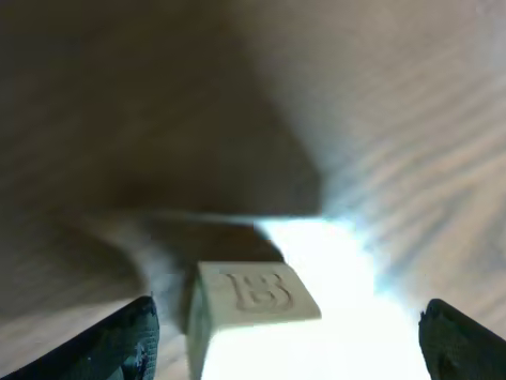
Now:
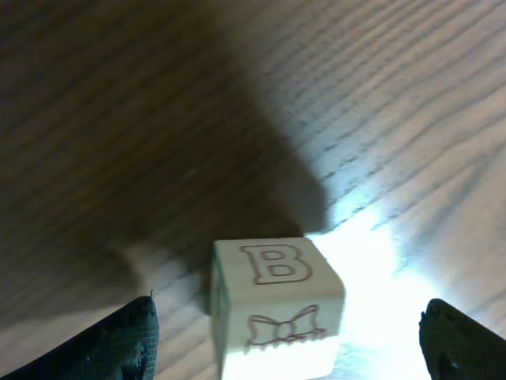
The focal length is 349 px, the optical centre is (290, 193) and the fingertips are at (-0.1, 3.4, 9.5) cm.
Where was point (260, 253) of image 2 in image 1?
[243, 278]
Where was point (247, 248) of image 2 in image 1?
[231, 273]
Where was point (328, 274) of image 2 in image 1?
[307, 302]
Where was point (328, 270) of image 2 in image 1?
[308, 298]
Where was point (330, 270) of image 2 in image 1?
[309, 298]
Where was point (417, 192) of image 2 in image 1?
[393, 226]
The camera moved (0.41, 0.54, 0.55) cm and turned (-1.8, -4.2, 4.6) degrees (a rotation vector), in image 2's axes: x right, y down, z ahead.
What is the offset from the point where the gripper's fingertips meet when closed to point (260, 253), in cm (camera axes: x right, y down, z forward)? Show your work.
In image 1: (243, 278)
Lens distortion: small
Without the rotation = (243, 278) rotated by (1.8, 4.2, -4.6) degrees = (275, 268)
Shift in x = 275 - 260 = 15 px
Pixels from centre = 275 - 290 = -15 px
Depth = (focal length * move right - pixels from centre * move ahead) / shift = (349 * 0.41 - (-15) * 0.55) / 15 = (143.09 - (-8.25)) / 15 = 151.34 / 15 = 10.1 cm
Right of the camera = (x - centre x) * depth / focal length = (260 - 290) * 10.1 / 349 = -0.9 cm
Down from the camera = (y - centre y) * depth / focal length = (253 - 193) * 10.1 / 349 = 1.7 cm
Offset = (right, down, depth) - fingertips = (-0.9, 1.7, 10.1) - (-0.1, 3.4, 9.5) = (-0.8, -1.7, 0.6) cm
Between the fingers? maybe
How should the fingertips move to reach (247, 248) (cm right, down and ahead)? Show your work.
In image 1: (231, 273)
Lens distortion: small
Without the rotation = (231, 273) rotated by (1.8, 4.2, -4.6) degrees = (263, 264)
Shift in x = 263 - 247 = 16 px
Pixels from centre = 263 - 290 = -27 px
Depth = (focal length * move right - pixels from centre * move ahead) / shift = (349 * 0.41 - (-27) * 0.55) / 16 = (143.09 - (-14.85)) / 16 = 157.94 / 16 = 9.9 cm
Right of the camera = (x - centre x) * depth / focal length = (247 - 290) * 9.9 / 349 = -1.2 cm
Down from the camera = (y - centre y) * depth / focal length = (248 - 193) * 9.9 / 349 = 1.6 cm
Offset = (right, down, depth) - fingertips = (-1.2, 1.6, 9.9) - (-0.1, 3.4, 9.5) = (-1.1, -1.8, 0.4) cm
Between the fingers? maybe
